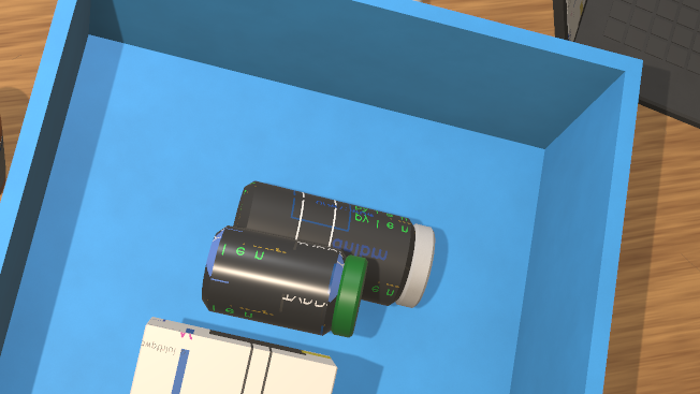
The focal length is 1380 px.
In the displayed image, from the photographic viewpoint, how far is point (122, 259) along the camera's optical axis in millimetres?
1029

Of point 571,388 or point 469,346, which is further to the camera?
point 469,346

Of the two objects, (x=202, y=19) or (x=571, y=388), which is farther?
(x=202, y=19)

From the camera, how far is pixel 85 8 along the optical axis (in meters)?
0.985

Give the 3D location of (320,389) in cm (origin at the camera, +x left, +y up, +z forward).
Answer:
(1.8, -12.0, 86.4)

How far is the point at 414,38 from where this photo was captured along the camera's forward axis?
98.2cm

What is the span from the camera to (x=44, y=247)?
102.0 cm

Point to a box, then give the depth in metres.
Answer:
(224,393), 0.859 metres

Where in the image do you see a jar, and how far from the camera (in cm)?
(349, 232), 100.1 cm

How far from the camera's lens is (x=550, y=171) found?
43.19 inches

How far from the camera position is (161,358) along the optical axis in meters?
0.855

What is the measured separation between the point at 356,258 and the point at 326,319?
0.048m

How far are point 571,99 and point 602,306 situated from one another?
0.184 m

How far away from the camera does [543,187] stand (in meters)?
1.104

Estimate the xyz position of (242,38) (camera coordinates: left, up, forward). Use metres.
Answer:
(0.081, 0.119, 1.033)

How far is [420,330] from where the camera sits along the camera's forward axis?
1061 mm

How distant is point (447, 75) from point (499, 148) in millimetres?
114

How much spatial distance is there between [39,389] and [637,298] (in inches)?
18.50
